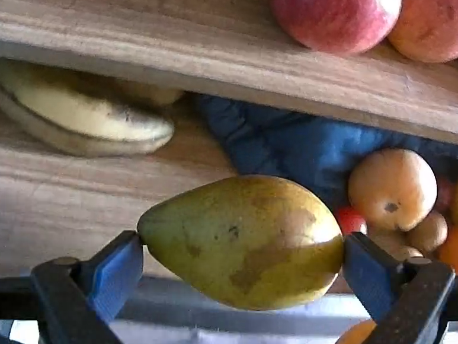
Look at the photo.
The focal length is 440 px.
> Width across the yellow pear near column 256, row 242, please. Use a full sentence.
The yellow pear near column 256, row 242 measures 56 millimetres across.
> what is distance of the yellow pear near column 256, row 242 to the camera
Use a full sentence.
The estimated depth of the yellow pear near column 256, row 242 from the camera is 130 millimetres.
